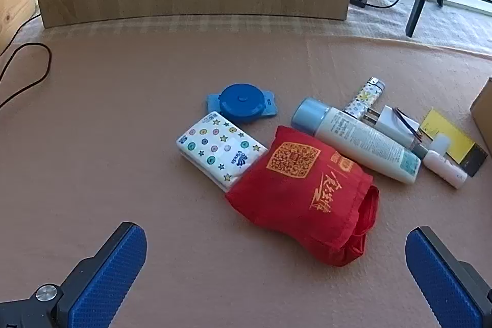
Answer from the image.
<question>If I tell you to grab whichever is farther right in the image, which do you take, the white bottle @ (x=365, y=142) or the tissue pack?</question>
<answer>the white bottle</answer>
<question>A list of the two items meant to run from left to right was accidentally written right to left. Which item heads that mistaken list, the tissue pack or the white bottle @ (x=365, y=142)?</question>
<answer>the white bottle</answer>
